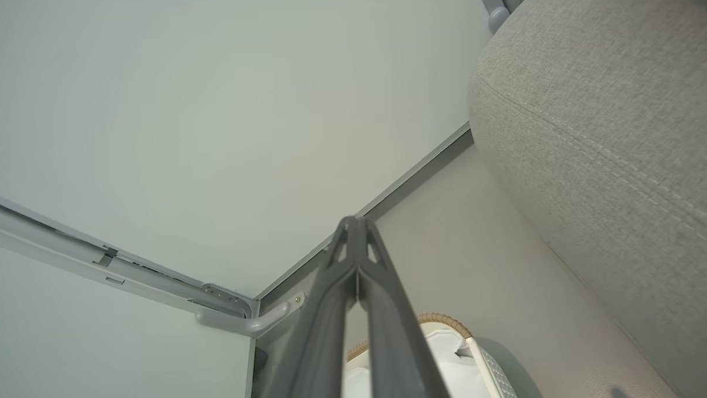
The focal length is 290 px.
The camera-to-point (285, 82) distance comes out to 0.537 m.
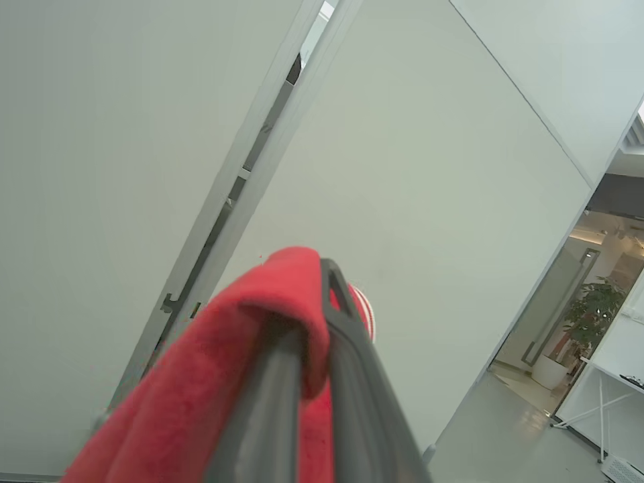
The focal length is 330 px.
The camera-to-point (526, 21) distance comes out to 0.745 m.
